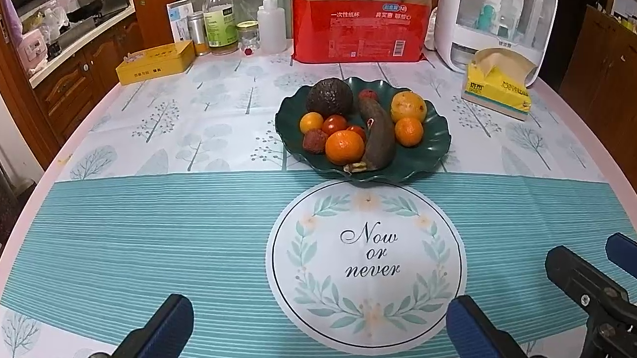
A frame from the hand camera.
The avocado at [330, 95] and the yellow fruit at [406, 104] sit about 104 mm from each other.
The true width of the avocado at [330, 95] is 63 mm.
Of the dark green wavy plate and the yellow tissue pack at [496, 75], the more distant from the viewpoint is the yellow tissue pack.
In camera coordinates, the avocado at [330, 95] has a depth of 378 mm.
